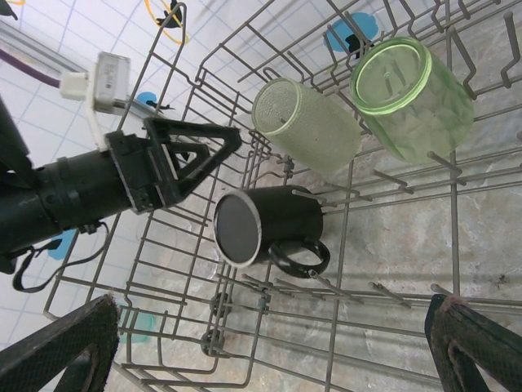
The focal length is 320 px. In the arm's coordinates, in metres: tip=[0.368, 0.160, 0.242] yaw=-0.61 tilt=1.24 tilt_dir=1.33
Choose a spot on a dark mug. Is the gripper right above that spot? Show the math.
Dark mug: at (262, 224)
Where the gripper would land: (511, 381)
Error right in the image: about -0.127 m
Error up in the image: about 0.133 m
Image right, in the arm's axes = (cos(yaw), sin(yaw)) = (cos(-0.61), sin(-0.61)) = (0.820, -0.573)
Image up, in the arm's axes = (-sin(yaw), cos(yaw)) = (0.573, 0.820)
Move = error right * image right + error up * image up = -0.127 * (0.820, -0.573) + 0.133 * (0.573, 0.820) = (-0.028, 0.182) m
Goal = tip + move = (0.368, 0.160) + (-0.028, 0.182) = (0.340, 0.342) m
Length of the move = sqrt((-0.028)^2 + 0.182^2) = 0.184 m
Lined up (within 0.02 m)? 0.184 >= 0.02, so no
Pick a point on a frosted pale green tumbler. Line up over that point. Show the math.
Frosted pale green tumbler: at (296, 118)
Where the gripper would land: (511, 381)
Error right in the image: about -0.055 m
Error up in the image: about 0.206 m
Image right, in the arm's axes = (cos(yaw), sin(yaw)) = (cos(-0.61), sin(-0.61)) = (0.820, -0.573)
Image up, in the arm's axes = (-sin(yaw), cos(yaw)) = (0.573, 0.820)
Move = error right * image right + error up * image up = -0.055 * (0.820, -0.573) + 0.206 * (0.573, 0.820) = (0.073, 0.200) m
Goal = tip + move = (0.368, 0.160) + (0.073, 0.200) = (0.441, 0.360) m
Length of the move = sqrt(0.073^2 + 0.200^2) = 0.213 m
Already lined up (within 0.02 m)? 0.213 >= 0.02, so no
